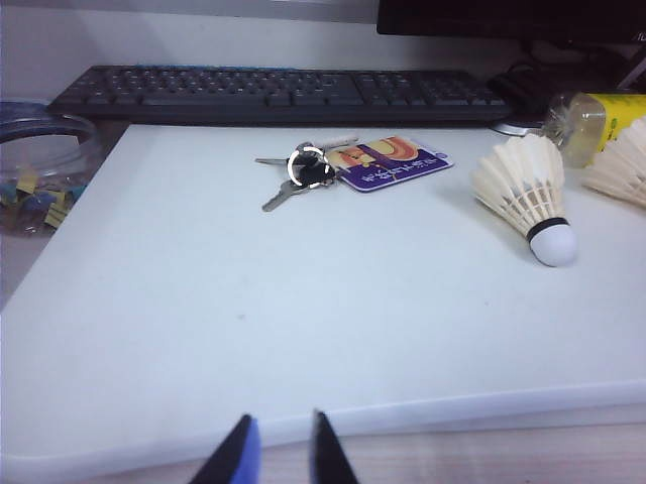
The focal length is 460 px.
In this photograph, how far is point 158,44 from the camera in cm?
52.9

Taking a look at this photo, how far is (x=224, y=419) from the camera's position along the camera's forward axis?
195 millimetres

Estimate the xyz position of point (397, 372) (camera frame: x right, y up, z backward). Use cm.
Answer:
(3.1, -6.2, -22.0)

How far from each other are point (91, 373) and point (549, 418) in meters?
0.231

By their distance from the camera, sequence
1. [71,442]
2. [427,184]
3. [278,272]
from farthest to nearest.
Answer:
[427,184]
[278,272]
[71,442]

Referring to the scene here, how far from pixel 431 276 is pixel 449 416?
0.299 ft

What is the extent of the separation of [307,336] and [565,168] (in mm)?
309

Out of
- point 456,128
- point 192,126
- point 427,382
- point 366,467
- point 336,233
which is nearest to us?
point 427,382

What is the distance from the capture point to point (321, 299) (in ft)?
0.845

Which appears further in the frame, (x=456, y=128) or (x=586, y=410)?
(x=456, y=128)

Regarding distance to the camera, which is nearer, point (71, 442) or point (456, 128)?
point (71, 442)

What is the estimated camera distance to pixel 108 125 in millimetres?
427

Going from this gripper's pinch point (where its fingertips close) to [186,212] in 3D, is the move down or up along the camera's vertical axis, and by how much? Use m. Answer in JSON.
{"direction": "up", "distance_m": 0.060}

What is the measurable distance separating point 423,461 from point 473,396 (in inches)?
2.28

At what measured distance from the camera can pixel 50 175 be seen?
14.51 inches

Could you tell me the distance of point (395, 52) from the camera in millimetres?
551

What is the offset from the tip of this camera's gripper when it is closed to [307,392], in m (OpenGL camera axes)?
(-0.002, -0.030, -0.113)

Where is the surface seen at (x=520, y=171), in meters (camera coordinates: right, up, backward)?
(0.126, 0.048, -0.308)

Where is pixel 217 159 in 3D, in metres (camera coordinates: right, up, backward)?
(-0.096, 0.071, -0.387)

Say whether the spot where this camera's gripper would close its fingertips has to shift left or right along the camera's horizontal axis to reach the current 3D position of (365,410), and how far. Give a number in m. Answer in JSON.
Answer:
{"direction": "right", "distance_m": 0.024}

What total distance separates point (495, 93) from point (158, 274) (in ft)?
1.304

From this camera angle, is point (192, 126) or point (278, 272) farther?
point (192, 126)

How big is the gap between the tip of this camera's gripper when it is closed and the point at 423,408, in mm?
130

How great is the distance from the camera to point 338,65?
55.4cm

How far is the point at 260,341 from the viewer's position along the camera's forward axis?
231 mm

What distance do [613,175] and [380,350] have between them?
0.250 m

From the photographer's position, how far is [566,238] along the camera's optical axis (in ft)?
0.939
